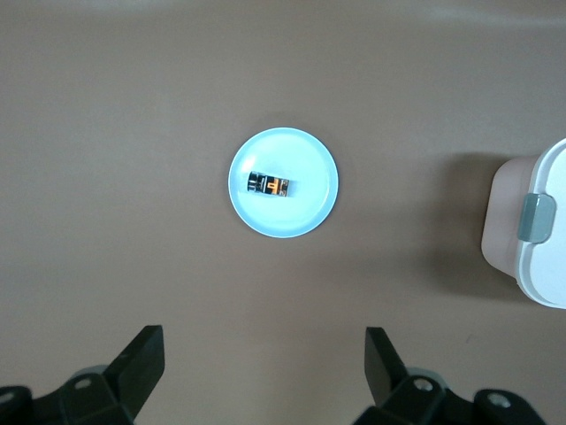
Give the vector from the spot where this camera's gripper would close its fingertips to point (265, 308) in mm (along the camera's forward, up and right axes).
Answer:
(458, -105, -26)

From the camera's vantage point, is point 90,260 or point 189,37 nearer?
point 189,37

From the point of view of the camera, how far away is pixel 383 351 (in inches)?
4.99

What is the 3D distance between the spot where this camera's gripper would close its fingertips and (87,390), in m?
0.080

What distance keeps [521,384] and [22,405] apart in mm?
802

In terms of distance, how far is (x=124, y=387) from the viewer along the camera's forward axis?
116 mm

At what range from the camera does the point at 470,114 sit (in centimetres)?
59.0

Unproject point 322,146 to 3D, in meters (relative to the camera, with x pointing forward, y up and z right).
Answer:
(0.575, 0.117, 0.061)

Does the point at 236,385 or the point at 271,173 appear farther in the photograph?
the point at 236,385

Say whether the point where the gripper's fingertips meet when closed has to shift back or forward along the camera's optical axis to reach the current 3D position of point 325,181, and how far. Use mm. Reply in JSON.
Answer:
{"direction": "forward", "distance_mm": 426}

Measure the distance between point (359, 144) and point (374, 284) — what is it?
0.824 feet

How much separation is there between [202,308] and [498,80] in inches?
25.79

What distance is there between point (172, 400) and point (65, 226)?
0.375 meters

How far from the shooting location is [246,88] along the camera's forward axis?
0.581 meters

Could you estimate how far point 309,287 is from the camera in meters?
0.619

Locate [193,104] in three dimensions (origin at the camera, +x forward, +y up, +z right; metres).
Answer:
(0.583, 0.191, -0.158)

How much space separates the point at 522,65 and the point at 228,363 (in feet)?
2.422

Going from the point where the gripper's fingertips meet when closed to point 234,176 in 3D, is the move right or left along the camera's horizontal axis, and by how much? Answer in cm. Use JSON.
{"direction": "left", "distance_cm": 7.7}

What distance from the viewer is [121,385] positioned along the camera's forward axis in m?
0.115

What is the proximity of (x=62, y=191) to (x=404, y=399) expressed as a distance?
2.172 ft

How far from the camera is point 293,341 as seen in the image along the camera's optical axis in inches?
24.79

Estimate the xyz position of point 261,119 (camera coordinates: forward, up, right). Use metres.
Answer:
(0.588, 0.165, -0.042)

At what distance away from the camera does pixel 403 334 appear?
0.631 m

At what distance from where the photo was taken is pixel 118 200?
0.599 m
